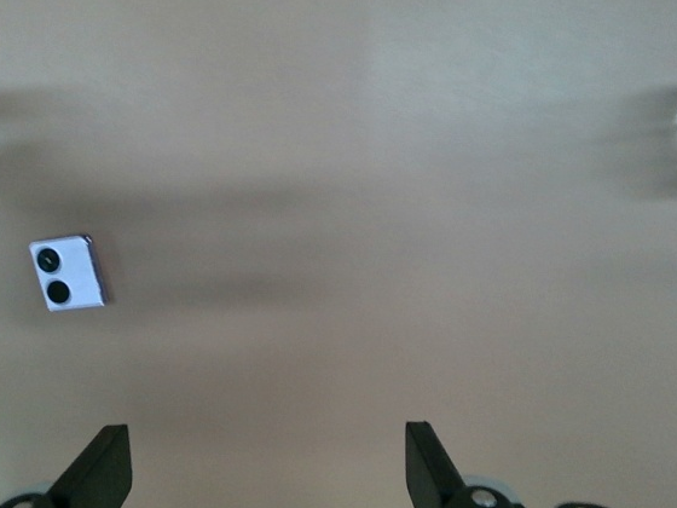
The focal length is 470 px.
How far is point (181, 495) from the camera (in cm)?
63.3
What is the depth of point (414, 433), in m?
0.14
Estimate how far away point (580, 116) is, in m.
0.43
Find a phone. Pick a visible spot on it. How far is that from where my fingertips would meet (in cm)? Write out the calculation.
Where the fingertips would meet: at (268, 431), depth ~ 16.4 cm
Phone: at (69, 273), depth ~ 54.6 cm
Ahead = object depth - fingertip depth = 54.6 - 16.4 = 38.2 cm
Right of the fingertips ~ -25.8 cm
Down from the fingertips ~ -4.4 cm
Straight-line distance = sqrt(ahead**2 + right**2 + down**2) = sqrt(38.2**2 + (-25.8)**2 + (-4.4)**2) = 46.3 cm
